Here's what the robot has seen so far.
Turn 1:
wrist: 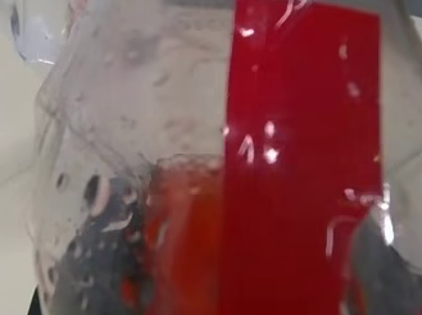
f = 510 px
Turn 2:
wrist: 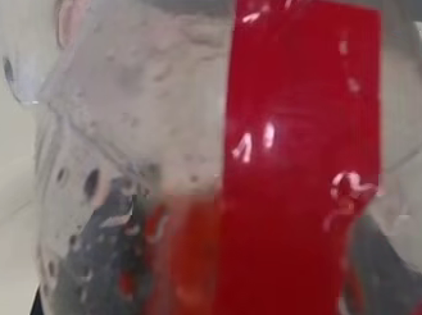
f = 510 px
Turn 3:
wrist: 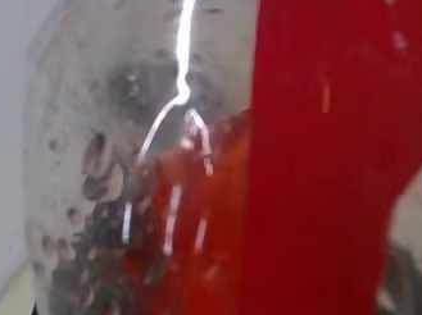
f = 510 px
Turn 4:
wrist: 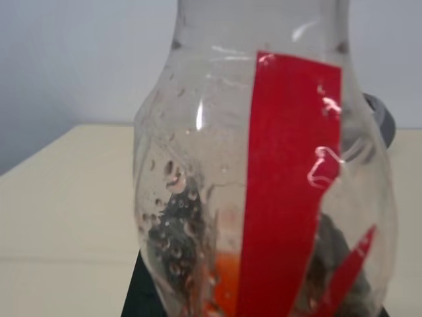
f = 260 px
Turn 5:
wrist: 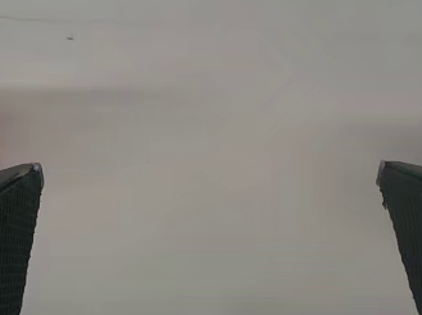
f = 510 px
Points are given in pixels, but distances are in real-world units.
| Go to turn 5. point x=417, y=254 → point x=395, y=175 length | 1.6 centimetres |
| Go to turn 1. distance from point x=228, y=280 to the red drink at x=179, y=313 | 0.9 centimetres |
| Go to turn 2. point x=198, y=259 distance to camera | 6.0 centimetres |
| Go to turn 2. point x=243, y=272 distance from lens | 6.0 centimetres |
